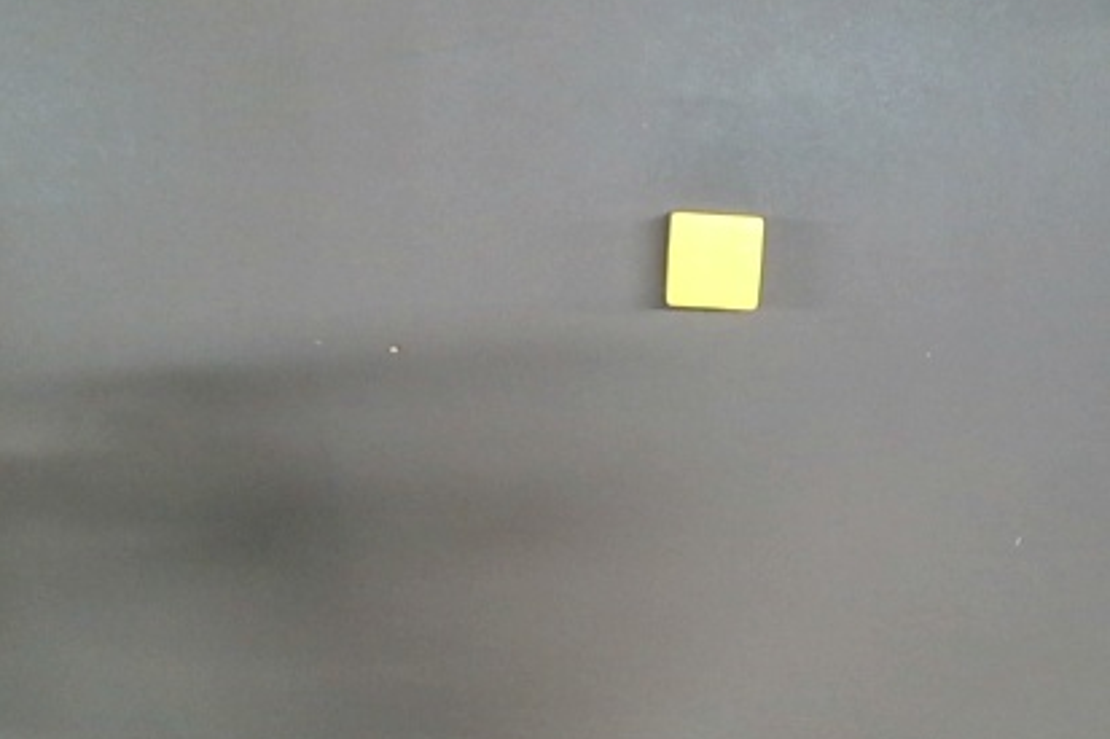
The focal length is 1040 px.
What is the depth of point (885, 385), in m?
0.609
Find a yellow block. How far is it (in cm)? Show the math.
Pixel: (713, 267)
Opposite edges: (667, 262), (761, 262)
Span in pixels = 761 − 667 = 94 px
True span ≈ 5.0 cm
Distance = focal length × true span / span in pixels = 1040 × 5.0 / 94 = 55.3 cm
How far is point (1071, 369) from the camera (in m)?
0.604
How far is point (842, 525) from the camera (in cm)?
62.6
